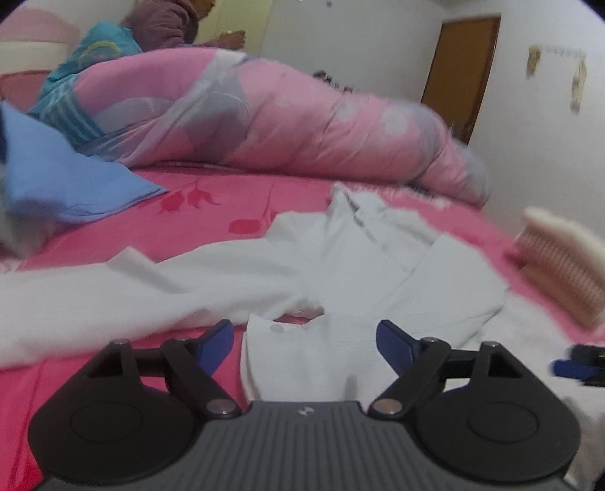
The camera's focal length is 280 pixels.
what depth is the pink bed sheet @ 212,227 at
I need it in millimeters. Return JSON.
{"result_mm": 349}
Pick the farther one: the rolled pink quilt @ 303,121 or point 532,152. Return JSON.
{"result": "point 532,152"}
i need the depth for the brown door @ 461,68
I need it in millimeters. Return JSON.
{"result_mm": 1830}
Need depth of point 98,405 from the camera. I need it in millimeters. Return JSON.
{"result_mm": 50}
